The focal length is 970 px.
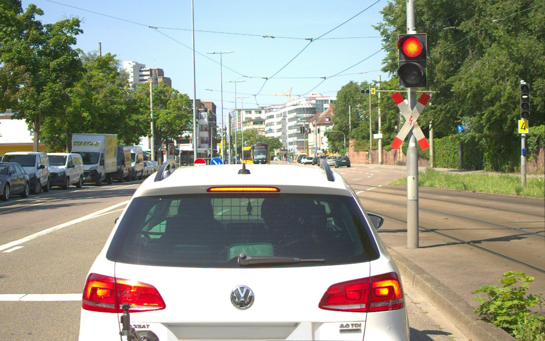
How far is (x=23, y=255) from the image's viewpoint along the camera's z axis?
15.0m

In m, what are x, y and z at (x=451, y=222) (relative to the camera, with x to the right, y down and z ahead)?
(3.50, 1.07, 18.86)

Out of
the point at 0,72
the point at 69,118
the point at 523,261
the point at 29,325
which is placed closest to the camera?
the point at 29,325

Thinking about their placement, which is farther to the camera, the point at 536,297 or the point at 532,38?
the point at 532,38

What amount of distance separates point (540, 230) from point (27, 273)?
8772 mm

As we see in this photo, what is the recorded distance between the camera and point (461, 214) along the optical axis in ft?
70.7

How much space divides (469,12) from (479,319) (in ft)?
180

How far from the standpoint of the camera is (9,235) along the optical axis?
18.9 meters

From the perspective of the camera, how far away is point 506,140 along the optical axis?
54.3 meters

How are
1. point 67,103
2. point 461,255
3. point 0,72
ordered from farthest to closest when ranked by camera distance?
1. point 67,103
2. point 0,72
3. point 461,255

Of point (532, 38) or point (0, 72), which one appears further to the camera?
point (532, 38)

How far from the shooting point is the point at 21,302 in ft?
33.0

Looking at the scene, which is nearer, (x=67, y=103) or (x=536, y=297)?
(x=536, y=297)

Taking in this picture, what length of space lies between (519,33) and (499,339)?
51.7m

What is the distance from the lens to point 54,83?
54.8 metres

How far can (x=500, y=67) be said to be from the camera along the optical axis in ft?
171

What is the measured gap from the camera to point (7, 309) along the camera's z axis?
9546 millimetres

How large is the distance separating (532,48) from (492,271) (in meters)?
43.2

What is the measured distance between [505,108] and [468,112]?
24.1 feet

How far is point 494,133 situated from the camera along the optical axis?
179 ft

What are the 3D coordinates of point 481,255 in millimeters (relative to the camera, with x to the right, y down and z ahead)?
(2817, 1173, 12999)

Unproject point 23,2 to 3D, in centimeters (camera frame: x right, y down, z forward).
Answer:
(-974, -643, 3827)

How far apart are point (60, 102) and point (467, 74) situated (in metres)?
22.8
